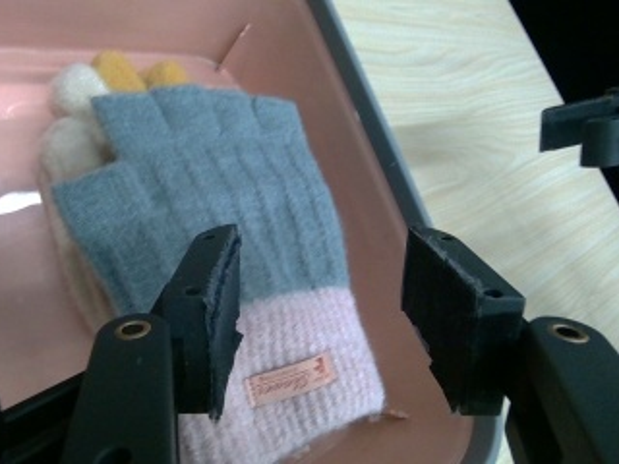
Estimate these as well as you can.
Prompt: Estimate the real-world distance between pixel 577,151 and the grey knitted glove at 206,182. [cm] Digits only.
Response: 58.6

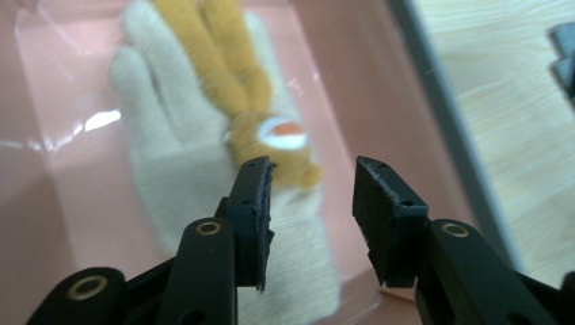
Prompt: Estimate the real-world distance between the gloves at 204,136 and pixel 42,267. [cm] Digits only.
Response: 10.6

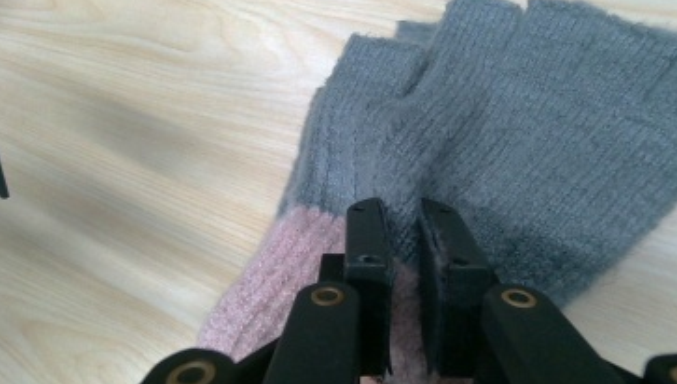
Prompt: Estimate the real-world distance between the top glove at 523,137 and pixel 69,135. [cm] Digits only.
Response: 23.4

